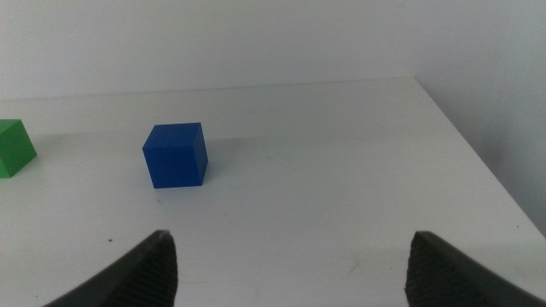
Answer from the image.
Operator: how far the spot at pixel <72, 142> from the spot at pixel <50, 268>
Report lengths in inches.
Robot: ~8.9 in.
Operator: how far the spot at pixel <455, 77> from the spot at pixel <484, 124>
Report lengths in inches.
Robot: ~4.5 in.
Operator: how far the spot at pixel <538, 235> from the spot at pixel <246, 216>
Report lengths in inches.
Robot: ~9.9 in.
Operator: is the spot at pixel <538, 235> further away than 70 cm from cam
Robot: No.
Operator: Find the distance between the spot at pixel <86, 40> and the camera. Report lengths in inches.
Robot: ~24.4 in.
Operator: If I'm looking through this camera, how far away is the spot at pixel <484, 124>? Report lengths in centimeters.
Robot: ~69.0 cm.
